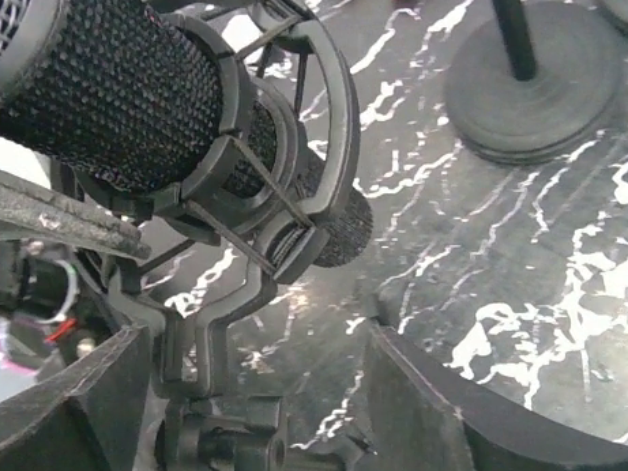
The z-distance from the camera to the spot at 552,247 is 38.8cm.
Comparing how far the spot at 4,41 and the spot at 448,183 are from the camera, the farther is the spot at 448,183.
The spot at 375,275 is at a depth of 43.8cm.
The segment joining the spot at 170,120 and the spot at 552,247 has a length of 32.2cm.
